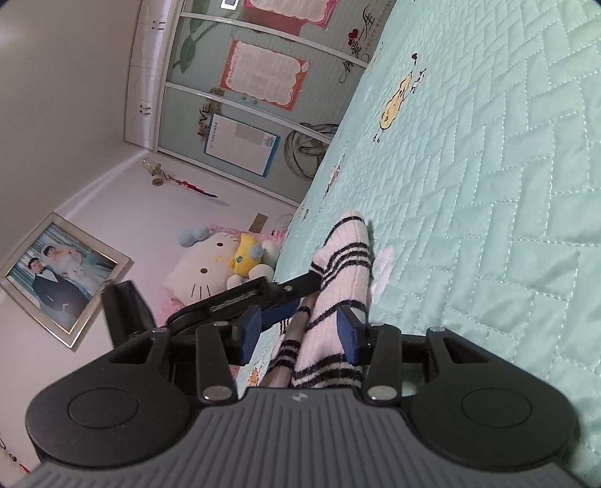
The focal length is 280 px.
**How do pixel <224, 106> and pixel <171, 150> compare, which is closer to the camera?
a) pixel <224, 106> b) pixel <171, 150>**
a

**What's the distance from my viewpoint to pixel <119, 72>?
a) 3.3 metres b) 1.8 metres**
b

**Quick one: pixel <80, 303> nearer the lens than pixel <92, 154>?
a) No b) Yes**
b

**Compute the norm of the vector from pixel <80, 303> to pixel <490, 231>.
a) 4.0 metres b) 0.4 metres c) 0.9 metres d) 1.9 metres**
d

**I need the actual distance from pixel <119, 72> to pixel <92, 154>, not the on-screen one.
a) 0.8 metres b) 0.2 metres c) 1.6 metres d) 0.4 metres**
a

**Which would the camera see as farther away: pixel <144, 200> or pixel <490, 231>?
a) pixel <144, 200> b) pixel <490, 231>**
a

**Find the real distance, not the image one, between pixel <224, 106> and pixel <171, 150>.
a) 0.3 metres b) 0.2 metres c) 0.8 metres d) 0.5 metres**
c

